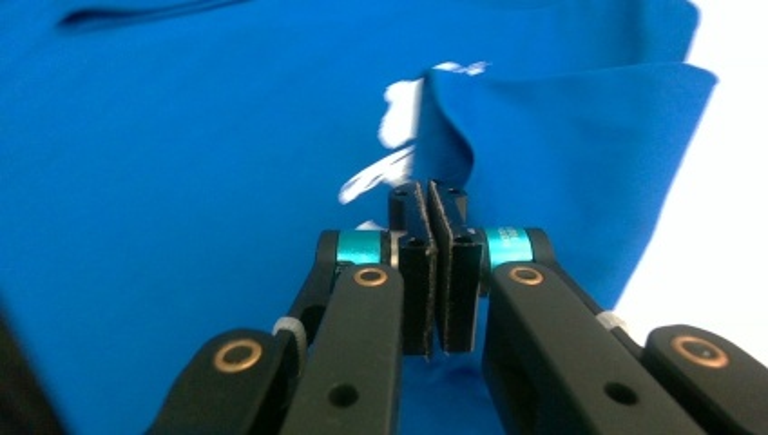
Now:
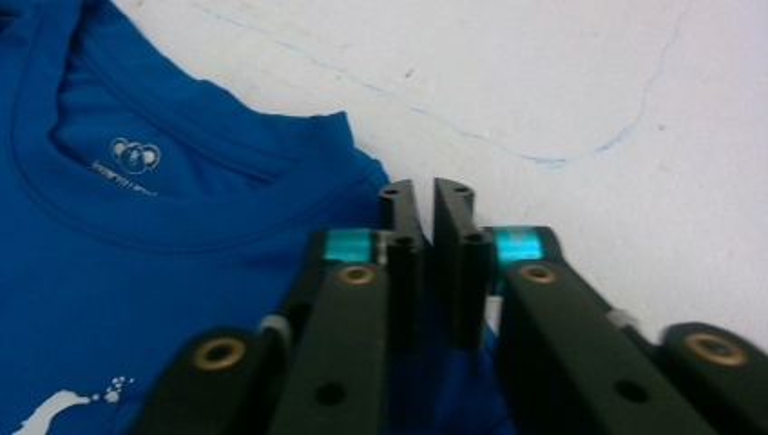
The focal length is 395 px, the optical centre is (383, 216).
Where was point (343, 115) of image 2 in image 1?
out of view
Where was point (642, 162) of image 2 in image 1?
out of view
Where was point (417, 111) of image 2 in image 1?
out of view
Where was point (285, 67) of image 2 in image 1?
out of view
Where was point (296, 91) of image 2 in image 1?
out of view
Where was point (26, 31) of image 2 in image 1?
out of view
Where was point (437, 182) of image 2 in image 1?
on the gripper
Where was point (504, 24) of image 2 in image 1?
out of view
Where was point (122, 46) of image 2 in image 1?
out of view
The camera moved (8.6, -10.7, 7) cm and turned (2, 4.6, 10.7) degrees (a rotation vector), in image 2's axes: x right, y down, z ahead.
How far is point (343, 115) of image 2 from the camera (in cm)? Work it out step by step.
Match in image 1: out of view, so can't triangulate
Estimated depth ≈ 11.6 cm
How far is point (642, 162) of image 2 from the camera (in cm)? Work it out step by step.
Match in image 1: out of view, so can't triangulate
Estimated depth ≈ 12.3 cm
